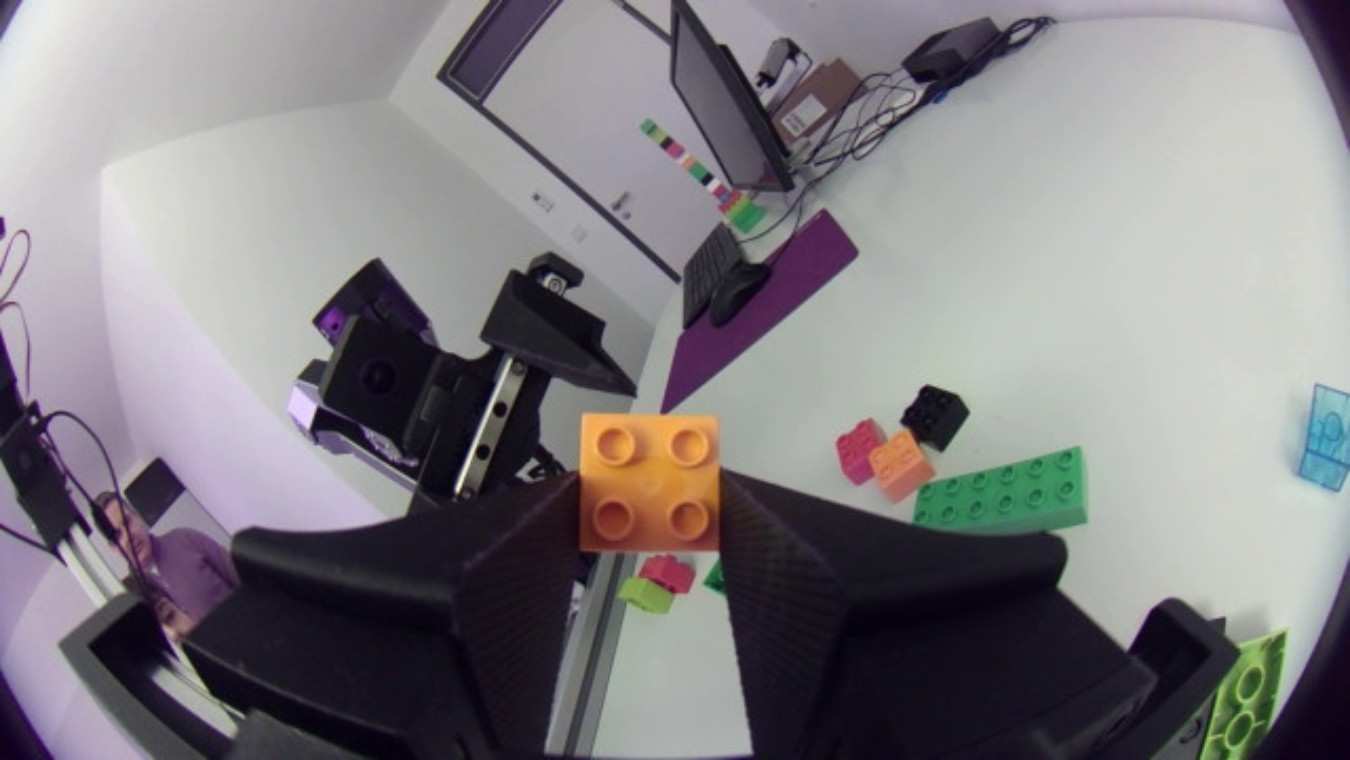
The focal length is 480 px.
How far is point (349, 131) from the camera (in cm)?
189.4
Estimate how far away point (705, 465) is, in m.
0.107
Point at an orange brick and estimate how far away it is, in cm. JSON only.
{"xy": [648, 484], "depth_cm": 10.6}
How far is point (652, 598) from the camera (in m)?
0.343
